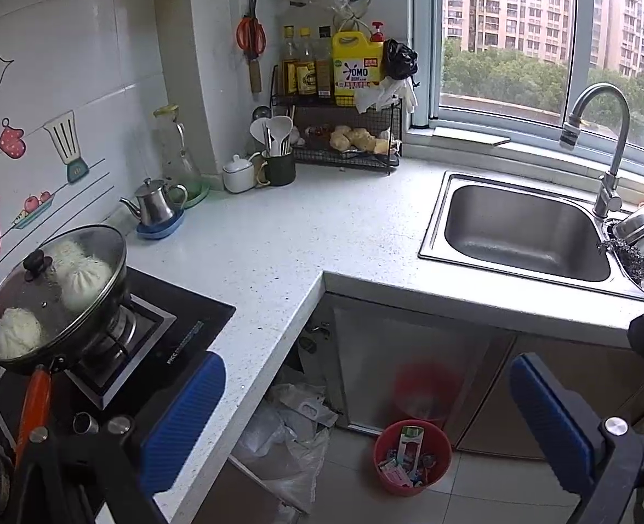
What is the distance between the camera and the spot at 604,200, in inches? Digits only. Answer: 23.1
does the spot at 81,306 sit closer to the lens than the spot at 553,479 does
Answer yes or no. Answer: Yes
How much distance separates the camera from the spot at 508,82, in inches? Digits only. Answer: 30.7
